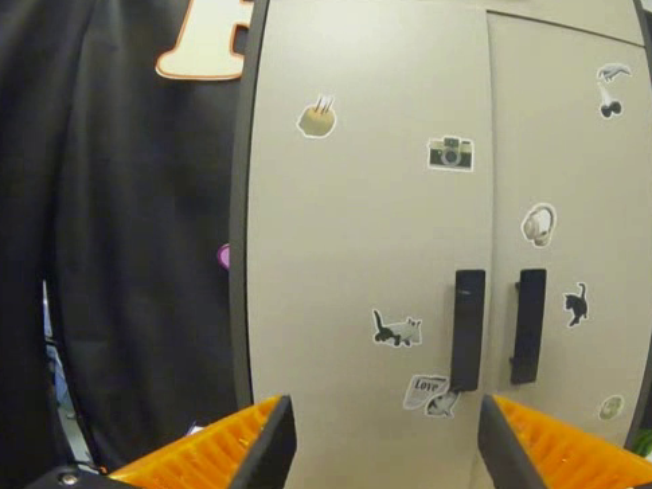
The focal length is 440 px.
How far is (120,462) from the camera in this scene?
0.737 meters

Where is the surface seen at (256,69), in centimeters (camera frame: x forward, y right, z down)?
(40.5, -7.7, -20.2)

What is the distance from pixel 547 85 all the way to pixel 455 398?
1.339 ft

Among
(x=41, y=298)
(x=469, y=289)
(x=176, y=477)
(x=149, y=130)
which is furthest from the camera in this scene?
(x=149, y=130)

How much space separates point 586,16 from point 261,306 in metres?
0.560

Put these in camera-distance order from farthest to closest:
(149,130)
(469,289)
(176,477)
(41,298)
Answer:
(149,130), (41,298), (469,289), (176,477)

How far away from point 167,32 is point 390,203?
0.630m

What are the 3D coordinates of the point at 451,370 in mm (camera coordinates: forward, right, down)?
(402, 121, 146)

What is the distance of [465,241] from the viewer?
40.7 centimetres

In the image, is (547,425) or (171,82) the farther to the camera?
(171,82)

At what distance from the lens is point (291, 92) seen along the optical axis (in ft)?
1.317

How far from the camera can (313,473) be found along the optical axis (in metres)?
0.429

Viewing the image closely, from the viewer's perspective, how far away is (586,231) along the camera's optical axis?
0.410 m

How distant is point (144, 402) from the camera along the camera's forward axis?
2.553 ft

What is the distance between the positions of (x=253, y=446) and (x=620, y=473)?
0.104m

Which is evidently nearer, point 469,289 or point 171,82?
point 469,289

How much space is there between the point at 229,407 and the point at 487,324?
23.86 inches

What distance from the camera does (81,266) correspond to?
70.6 cm

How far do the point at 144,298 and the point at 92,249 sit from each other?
0.472 ft

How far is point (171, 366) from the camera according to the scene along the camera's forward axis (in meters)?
0.781

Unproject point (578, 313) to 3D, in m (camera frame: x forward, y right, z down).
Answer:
(0.417, 0.279, 0.094)

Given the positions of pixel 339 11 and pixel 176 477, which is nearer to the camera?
pixel 176 477

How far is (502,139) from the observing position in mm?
407
